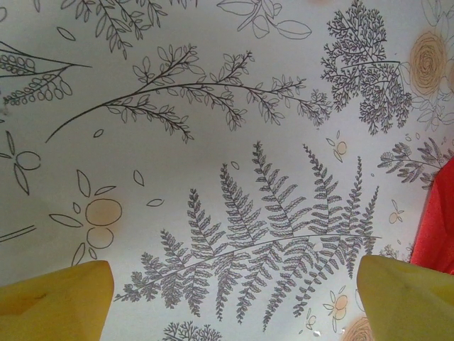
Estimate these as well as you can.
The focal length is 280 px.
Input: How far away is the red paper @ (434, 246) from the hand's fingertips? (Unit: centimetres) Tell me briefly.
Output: Distance is 19.7 cm.
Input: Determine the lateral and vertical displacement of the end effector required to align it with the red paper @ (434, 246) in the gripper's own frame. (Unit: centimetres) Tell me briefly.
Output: Go 15.6 cm to the right and 7.3 cm down.
